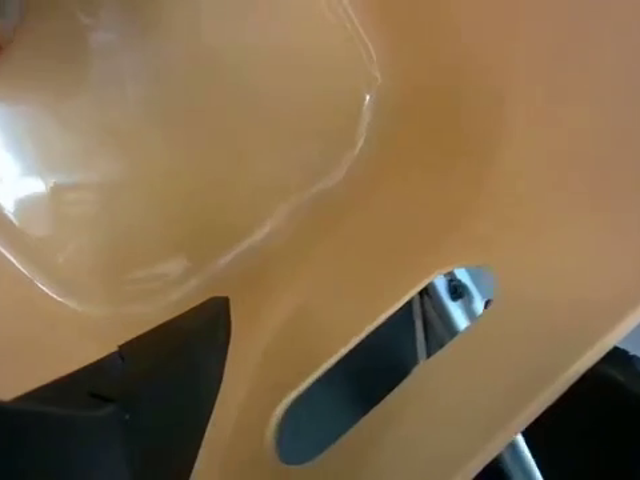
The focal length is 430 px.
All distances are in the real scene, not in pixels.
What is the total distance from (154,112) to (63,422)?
4.88 inches

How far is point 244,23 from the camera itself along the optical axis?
0.488 ft

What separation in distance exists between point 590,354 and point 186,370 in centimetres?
6.9

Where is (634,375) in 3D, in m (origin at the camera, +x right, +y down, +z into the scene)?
(0.049, 0.021, 0.067)

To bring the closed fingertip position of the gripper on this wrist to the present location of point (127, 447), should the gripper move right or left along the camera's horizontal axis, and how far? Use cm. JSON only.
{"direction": "left", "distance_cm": 3.6}

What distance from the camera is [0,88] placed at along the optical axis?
13.5 cm

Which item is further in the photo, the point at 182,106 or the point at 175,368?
the point at 182,106

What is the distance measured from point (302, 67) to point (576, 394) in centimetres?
13.3

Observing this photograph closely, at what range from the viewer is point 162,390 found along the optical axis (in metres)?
0.069

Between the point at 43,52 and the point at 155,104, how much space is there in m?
0.036

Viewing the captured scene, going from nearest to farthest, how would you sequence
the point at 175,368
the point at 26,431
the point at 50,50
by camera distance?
the point at 26,431, the point at 175,368, the point at 50,50

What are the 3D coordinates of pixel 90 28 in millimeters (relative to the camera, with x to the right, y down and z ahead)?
(-73, -67, 136)

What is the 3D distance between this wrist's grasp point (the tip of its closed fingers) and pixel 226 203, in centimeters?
7.7

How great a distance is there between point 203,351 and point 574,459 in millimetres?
70

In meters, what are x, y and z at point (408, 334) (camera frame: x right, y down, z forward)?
(0.041, 0.044, 0.201)

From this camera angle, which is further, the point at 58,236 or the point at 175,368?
the point at 58,236

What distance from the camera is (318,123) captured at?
0.164 metres

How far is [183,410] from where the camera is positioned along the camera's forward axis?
7.8cm

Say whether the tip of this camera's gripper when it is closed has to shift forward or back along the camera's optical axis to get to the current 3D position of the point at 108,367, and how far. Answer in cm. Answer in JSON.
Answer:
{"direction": "back", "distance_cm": 4.2}

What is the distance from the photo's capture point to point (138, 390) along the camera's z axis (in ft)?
0.204

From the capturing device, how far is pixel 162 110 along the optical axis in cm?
14.9

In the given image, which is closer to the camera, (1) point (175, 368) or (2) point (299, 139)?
(1) point (175, 368)

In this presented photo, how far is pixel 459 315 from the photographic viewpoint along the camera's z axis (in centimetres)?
19.8

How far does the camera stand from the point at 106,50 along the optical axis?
140 millimetres

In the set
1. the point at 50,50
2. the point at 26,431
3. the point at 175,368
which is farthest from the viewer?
the point at 50,50

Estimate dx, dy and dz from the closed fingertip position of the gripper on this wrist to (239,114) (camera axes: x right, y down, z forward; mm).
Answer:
(-38, -65, 46)
